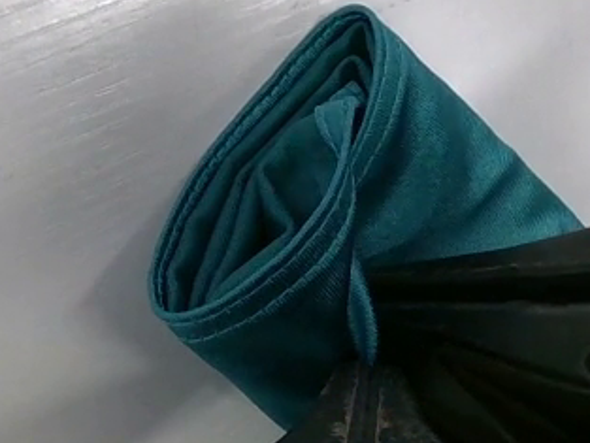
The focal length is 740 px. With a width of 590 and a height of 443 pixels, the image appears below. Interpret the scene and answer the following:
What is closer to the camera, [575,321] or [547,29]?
[575,321]

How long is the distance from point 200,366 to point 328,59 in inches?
2.84

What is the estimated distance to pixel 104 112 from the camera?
14.8 cm

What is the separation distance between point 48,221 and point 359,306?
60mm

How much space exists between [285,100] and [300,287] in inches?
1.76

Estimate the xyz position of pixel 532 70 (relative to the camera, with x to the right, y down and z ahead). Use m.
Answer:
(0.064, -0.041, 0.197)

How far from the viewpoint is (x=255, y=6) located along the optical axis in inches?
6.23

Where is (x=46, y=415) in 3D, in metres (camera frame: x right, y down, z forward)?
(-0.049, 0.039, 0.151)

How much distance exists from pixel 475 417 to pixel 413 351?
18 millimetres

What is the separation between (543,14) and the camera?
0.643 ft

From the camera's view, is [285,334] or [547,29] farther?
[547,29]

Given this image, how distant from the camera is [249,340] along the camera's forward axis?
14.0 centimetres

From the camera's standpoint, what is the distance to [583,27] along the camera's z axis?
20.4 centimetres

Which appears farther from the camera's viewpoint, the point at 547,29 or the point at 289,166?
the point at 547,29

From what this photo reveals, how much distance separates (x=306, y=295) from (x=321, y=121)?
0.119 feet

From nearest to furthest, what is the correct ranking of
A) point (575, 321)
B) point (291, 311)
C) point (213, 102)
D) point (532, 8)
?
point (575, 321) < point (291, 311) < point (213, 102) < point (532, 8)

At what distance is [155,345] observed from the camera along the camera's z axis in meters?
0.159

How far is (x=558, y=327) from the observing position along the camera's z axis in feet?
0.377

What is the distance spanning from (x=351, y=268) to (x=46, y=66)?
65 millimetres

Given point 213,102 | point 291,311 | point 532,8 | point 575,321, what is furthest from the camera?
point 532,8

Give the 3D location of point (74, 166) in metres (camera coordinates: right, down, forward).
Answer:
(-0.041, -0.010, 0.147)

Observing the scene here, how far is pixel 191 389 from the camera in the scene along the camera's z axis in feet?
0.540

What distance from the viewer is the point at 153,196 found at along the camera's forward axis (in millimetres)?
154
